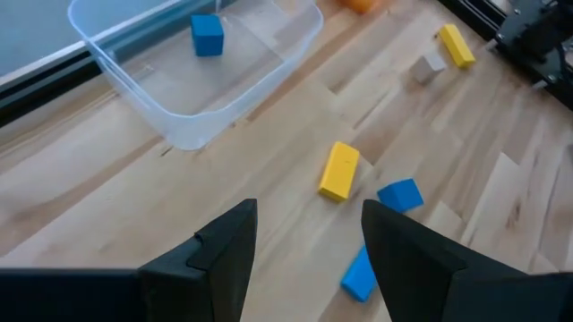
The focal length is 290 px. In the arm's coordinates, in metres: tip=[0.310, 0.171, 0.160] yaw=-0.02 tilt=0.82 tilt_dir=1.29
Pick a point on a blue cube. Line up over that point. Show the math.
Blue cube: pixel (208, 35)
Going straight down, the gripper lands at: (250, 263)
Offset right in the picture ≈ -0.062 m
Offset up in the picture ≈ 0.222 m
Picture right, in the arm's axes = (cos(yaw), sin(yaw)) = (cos(-0.02), sin(-0.02)) = (1.000, -0.020)
Picture up, in the arm's axes = (-sin(yaw), cos(yaw)) = (0.020, 1.000)
Move = offset right × picture right + offset up × picture up = -0.062 × (1.000, -0.020) + 0.222 × (0.020, 1.000) = (-0.058, 0.223) m
Goal = tip + move = (0.310, 0.171) + (-0.058, 0.223) = (0.252, 0.394) m
Distance to move = √((-0.058)² + 0.223²) = 0.230 m
Lined up before moving (within 0.02 m)? 0.230 ≥ 0.02, so no
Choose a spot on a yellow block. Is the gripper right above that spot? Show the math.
Yellow block: pixel (335, 186)
Going straight down, the gripper lands at: (250, 263)
Offset right in the picture ≈ 0.081 m
Offset up in the picture ≈ 0.077 m
Picture right, in the arm's axes = (cos(yaw), sin(yaw)) = (cos(-0.02), sin(-0.02)) = (1.000, -0.020)
Picture up, in the arm's axes = (-sin(yaw), cos(yaw)) = (0.020, 1.000)
Move = offset right × picture right + offset up × picture up = 0.081 × (1.000, -0.020) + 0.077 × (0.020, 1.000) = (0.083, 0.075) m
Goal = tip + move = (0.310, 0.171) + (0.083, 0.075) = (0.393, 0.246) m
Distance to move = √(0.083² + 0.075²) = 0.112 m
Lined up (within 0.02 m)? 0.112 ≥ 0.02, so no
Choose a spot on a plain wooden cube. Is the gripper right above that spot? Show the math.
Plain wooden cube: pixel (428, 66)
Going straight down, the gripper lands at: (250, 263)
Offset right in the picture ≈ 0.226 m
Offset up in the picture ≈ 0.260 m
Picture right, in the arm's axes = (cos(yaw), sin(yaw)) = (cos(-0.02), sin(-0.02)) = (1.000, -0.020)
Picture up, in the arm's axes = (-sin(yaw), cos(yaw)) = (0.020, 1.000)
Move = offset right × picture right + offset up × picture up = 0.226 × (1.000, -0.020) + 0.260 × (0.020, 1.000) = (0.231, 0.255) m
Goal = tip + move = (0.310, 0.171) + (0.231, 0.255) = (0.541, 0.426) m
Distance to move = √(0.231² + 0.255²) = 0.344 m
Lined up (within 0.02 m)? 0.344 ≥ 0.02, so no
